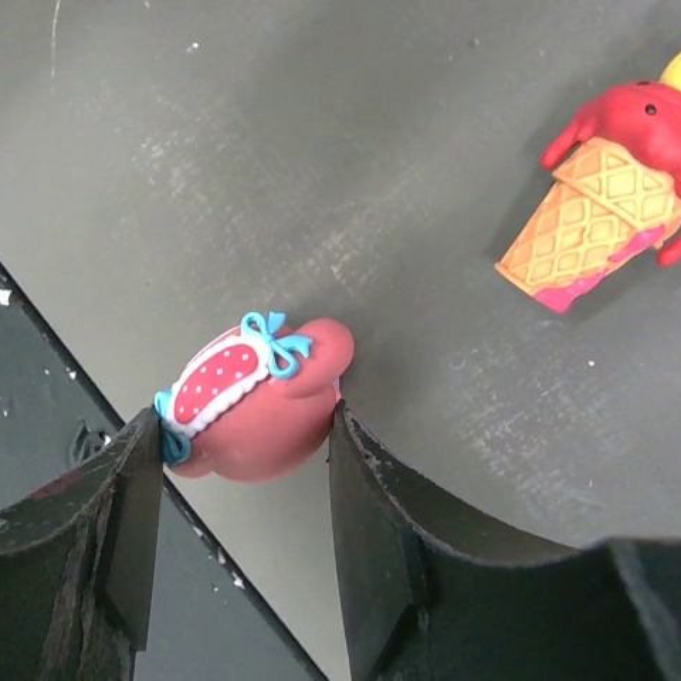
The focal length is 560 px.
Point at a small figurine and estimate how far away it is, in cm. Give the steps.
Position in the image: (247, 410)
Edges: (246, 482), (259, 315)
Span in pixels = √((259 − 246)² + (482 − 315)²) = 168 px
Physical span ≈ 4.1 cm
Depth = focal length × physical span / span in pixels = 560 × 4.1 / 168 = 13.7 cm
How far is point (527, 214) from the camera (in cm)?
15.9
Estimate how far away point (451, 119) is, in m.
0.161
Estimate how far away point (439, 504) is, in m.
0.086
